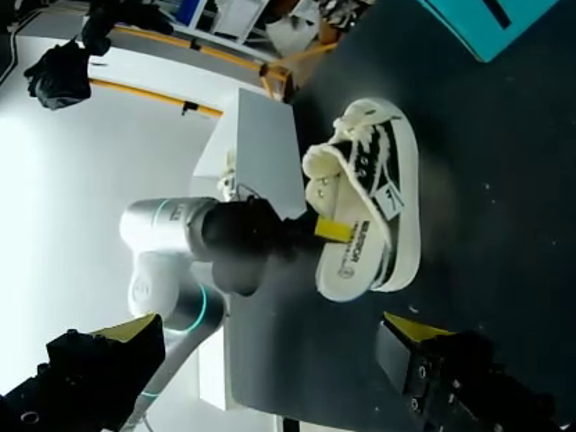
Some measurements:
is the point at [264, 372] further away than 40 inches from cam No.
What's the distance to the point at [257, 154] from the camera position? 20.9 inches.
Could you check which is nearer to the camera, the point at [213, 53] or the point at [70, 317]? The point at [70, 317].
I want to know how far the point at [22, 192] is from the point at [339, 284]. 75.3 inches.
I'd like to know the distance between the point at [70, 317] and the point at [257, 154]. 56.4 inches.
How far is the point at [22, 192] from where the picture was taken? 48.4 inches.
